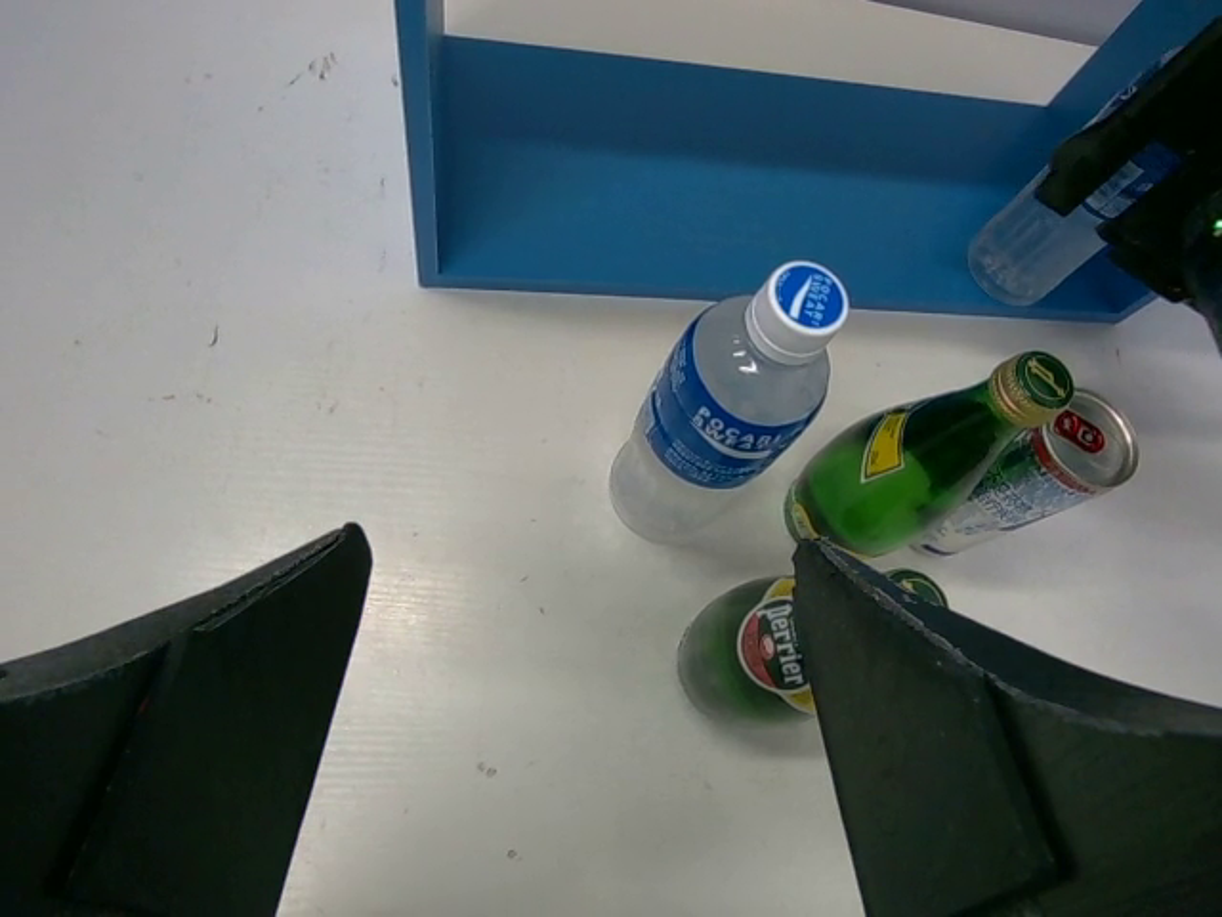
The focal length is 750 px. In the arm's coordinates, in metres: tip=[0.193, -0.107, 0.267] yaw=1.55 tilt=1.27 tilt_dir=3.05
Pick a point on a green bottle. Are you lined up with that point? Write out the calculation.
Green bottle: at (739, 658)
Where the gripper would land if it went straight down: (489, 679)
Gap right in the picture ≈ 0.098 m
Gap up in the picture ≈ 0.003 m
Picture right, in the arm's axes = (cos(yaw), sin(yaw)) = (cos(1.55), sin(1.55)) = (0.021, 1.000)
Picture up, in the arm's axes = (-sin(yaw), cos(yaw)) = (-1.000, 0.021)
Move = gap right × picture right + gap up × picture up = 0.098 × (0.021, 1.000) + 0.003 × (-1.000, 0.021) = (-0.001, 0.098) m
New position = tip + move = (0.193, -0.107) + (-0.001, 0.098) = (0.192, -0.009) m
Distance to move = √((-0.001)² + 0.098²) = 0.098 m
Lined up (within 0.02 m)? 0.098 ≥ 0.02, so no
